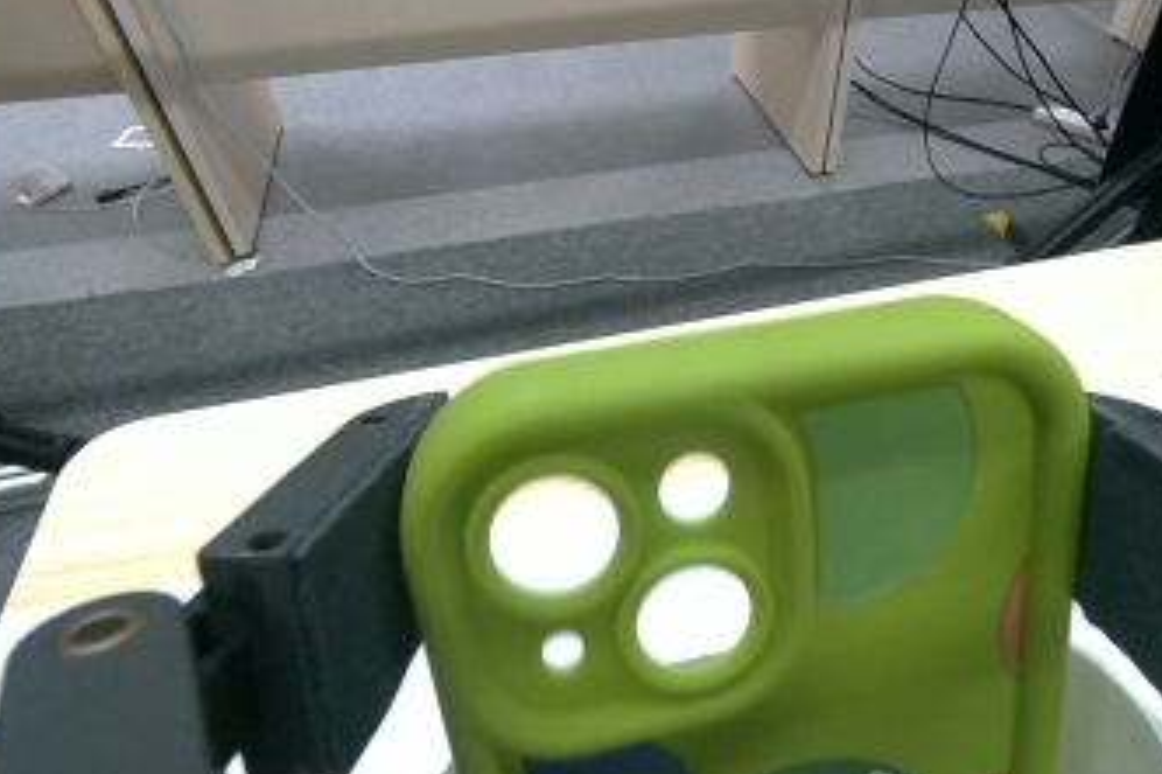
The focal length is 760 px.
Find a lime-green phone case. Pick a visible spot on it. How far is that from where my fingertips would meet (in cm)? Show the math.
Where the fingertips would meet: pixel (755, 429), depth ≈ 11.4 cm
Lime-green phone case: pixel (740, 520), depth ≈ 7.3 cm
Ahead = object depth - fingertip depth = 7.3 - 11.4 = -4.1 cm
Right of the fingertips ≈ -0.5 cm
Down from the fingertips ≈ 0.6 cm
Total distance = √(ahead² + right² + down²) = √((-4.1)² + (-0.5)² + 0.6²) = 4.2 cm
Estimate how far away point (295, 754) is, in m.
0.065
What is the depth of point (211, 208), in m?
1.377
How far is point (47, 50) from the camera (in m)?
1.134
